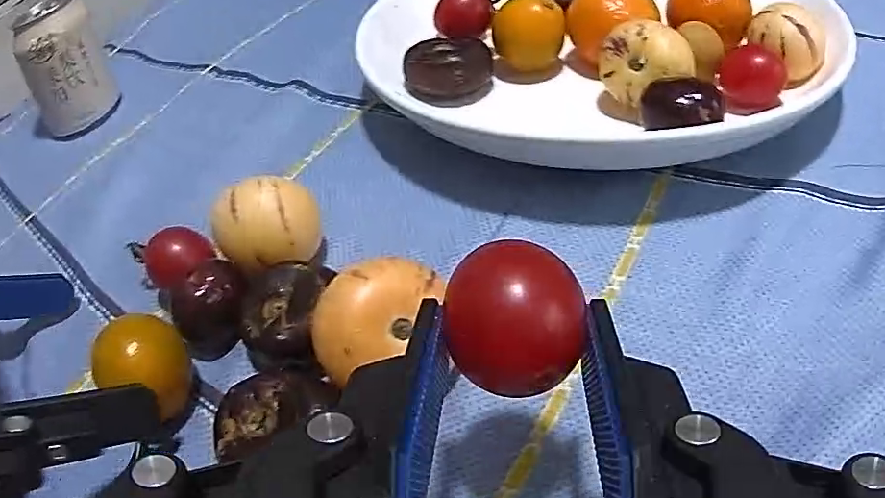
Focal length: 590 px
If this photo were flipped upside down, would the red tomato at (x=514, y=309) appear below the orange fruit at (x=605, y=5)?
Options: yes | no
no
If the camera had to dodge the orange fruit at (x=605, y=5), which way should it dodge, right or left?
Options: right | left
left
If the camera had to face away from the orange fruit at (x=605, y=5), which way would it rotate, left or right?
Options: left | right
left
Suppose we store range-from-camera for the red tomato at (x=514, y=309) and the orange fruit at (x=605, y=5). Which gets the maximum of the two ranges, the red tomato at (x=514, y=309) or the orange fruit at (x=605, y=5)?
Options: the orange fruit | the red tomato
the orange fruit
